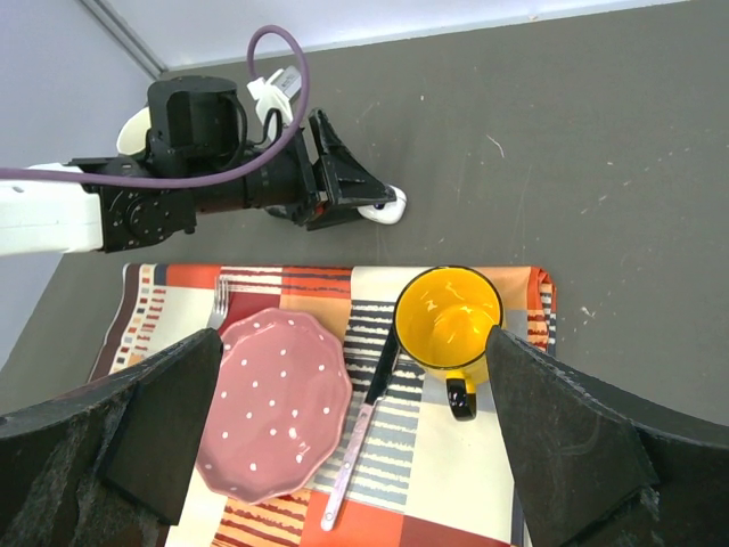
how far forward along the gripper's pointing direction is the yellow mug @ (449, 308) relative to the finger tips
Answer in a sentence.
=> Along the tool axis, the yellow mug @ (449, 308) sits beyond the tool tip by 174 mm.
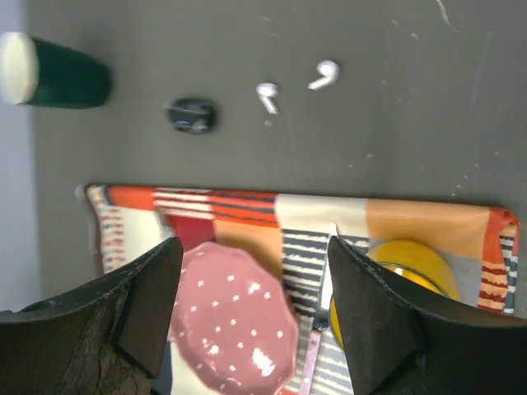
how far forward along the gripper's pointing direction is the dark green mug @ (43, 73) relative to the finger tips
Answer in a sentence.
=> Along the tool axis, the dark green mug @ (43, 73) sits beyond the tool tip by 278 mm.
